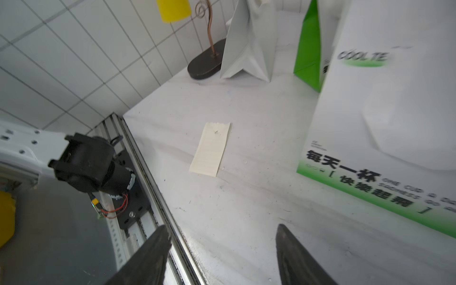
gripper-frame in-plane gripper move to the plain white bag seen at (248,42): Right 0.062 metres and up 0.118 metres
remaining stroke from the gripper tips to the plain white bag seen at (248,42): 0.380 metres
